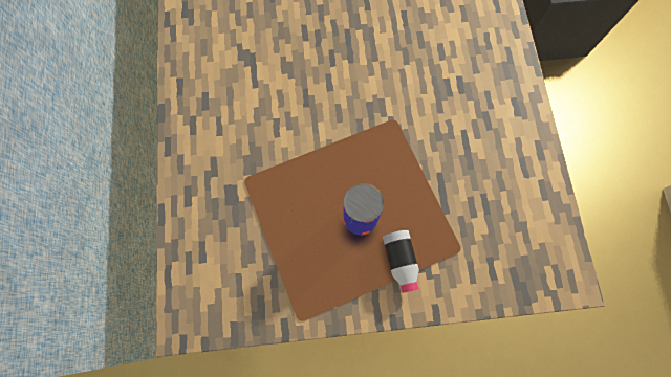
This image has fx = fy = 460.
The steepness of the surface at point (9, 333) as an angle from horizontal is 90°.
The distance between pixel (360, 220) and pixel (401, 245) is 107 mm.
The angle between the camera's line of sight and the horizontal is 73°.
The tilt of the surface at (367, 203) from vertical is 90°.
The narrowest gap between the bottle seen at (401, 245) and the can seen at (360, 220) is 23 mm.
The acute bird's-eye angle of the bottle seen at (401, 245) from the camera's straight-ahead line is 12°.
